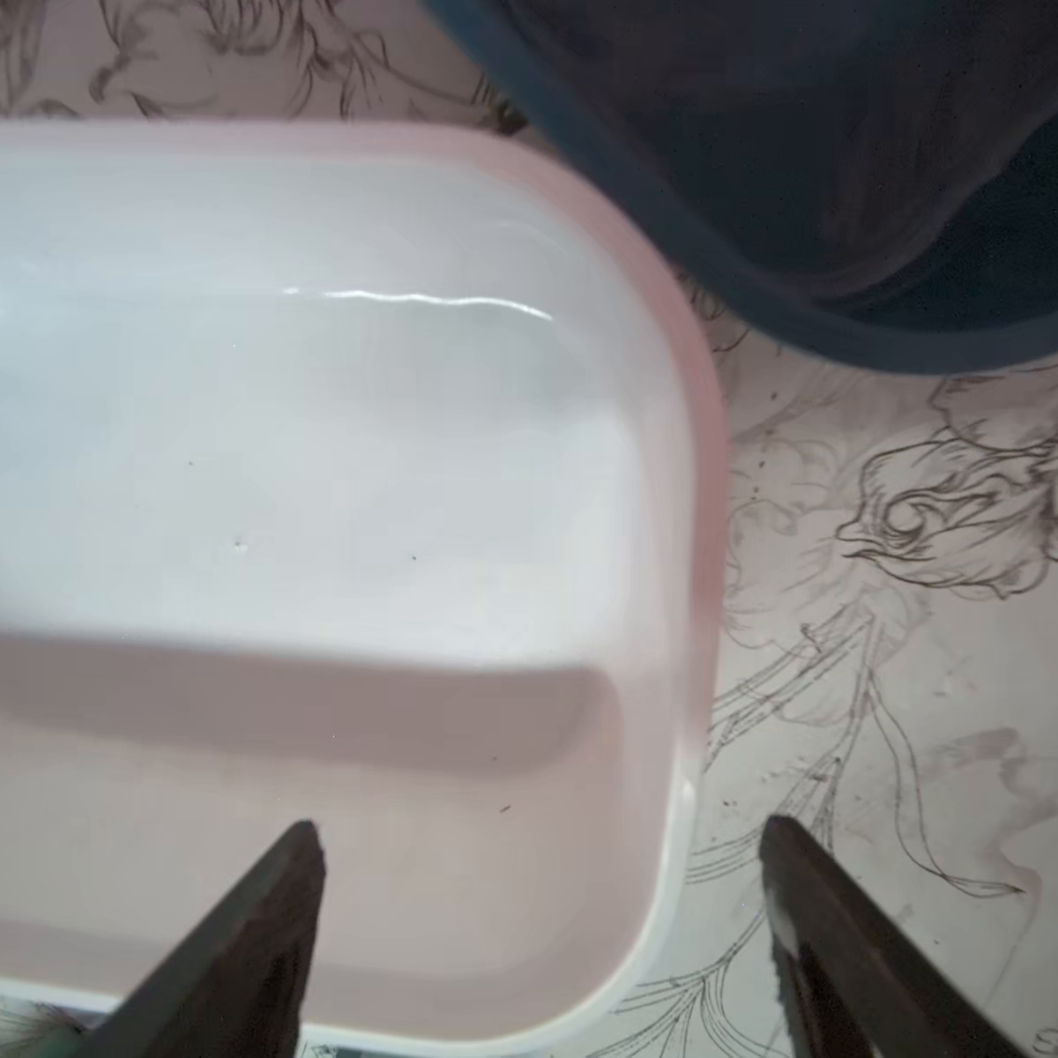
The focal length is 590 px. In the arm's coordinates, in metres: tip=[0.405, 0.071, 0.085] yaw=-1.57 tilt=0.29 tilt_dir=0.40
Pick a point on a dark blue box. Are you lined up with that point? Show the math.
Dark blue box: pixel (902, 183)
Spot straight below the gripper: (579, 649)
Gap right in the image ~ 0.072 m
Gap up in the image ~ 0.112 m
Image right, in the arm's axes = (cos(yaw), sin(yaw)) = (cos(-1.57), sin(-1.57)) = (0.001, -1.000)
Image up, in the arm's axes = (-sin(yaw), cos(yaw)) = (1.000, 0.001)
Move = gap right * image right + gap up * image up = 0.072 * (0.001, -1.000) + 0.112 * (1.000, 0.001) = (0.112, -0.072) m
New position = tip + move = (0.405, 0.071) + (0.112, -0.072) = (0.517, -0.001) m
Distance to move = sqrt(0.112**2 + (-0.072)**2) = 0.133 m
Lined up (within 0.02 m)? 0.133 >= 0.02, so no
